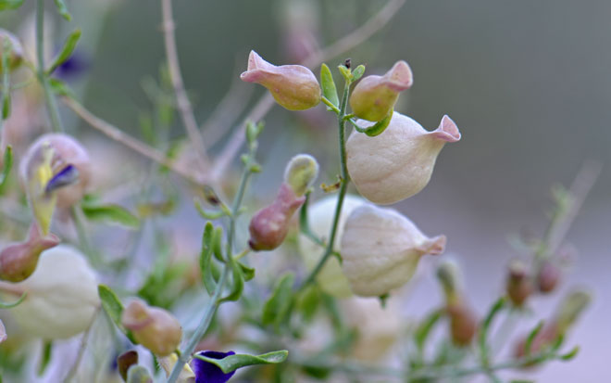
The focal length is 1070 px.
Give the depth of the blurred branch at (129,140) relative to the camera. (Unit: inches)
about 9 in
Need depth of the green leaf at (245,360) from the camera. (Unit: inches)
about 7 in
